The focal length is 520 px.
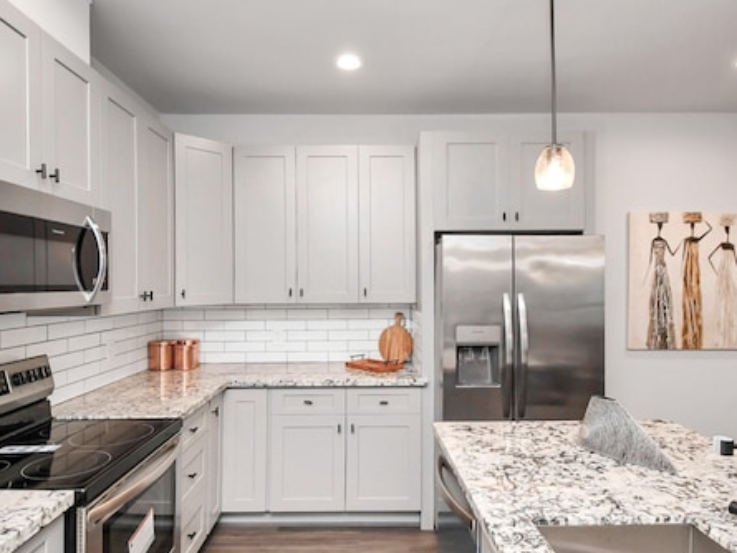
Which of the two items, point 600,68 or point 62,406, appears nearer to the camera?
point 62,406

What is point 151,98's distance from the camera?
10.9 ft

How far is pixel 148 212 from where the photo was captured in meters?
2.71

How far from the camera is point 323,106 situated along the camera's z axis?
3445 millimetres

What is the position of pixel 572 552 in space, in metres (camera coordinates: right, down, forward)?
(0.45, 0.61, 1.16)

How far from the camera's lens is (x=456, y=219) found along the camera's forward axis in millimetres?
3187

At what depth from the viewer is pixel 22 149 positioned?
1568mm

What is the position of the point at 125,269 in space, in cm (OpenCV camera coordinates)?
(-115, -4, 243)

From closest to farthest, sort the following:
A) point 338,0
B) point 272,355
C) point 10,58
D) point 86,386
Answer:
point 10,58
point 338,0
point 86,386
point 272,355

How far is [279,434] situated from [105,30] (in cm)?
229

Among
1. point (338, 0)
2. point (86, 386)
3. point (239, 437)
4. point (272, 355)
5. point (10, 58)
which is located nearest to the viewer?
point (10, 58)

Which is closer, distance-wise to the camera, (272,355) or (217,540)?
(217,540)

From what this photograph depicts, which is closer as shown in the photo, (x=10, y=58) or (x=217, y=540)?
(x=10, y=58)

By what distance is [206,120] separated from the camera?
11.8ft

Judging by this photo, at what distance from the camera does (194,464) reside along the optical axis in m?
2.57

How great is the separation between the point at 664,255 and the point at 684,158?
701 mm

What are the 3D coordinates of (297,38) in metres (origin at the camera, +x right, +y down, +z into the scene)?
(-0.34, -1.13, 2.47)

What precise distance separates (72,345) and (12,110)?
134 cm

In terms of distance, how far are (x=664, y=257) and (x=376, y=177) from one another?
6.65ft

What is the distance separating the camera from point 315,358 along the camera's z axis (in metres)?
3.65

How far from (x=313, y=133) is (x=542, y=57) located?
1.58 meters

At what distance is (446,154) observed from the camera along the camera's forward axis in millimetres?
3182

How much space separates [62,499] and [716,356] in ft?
12.8
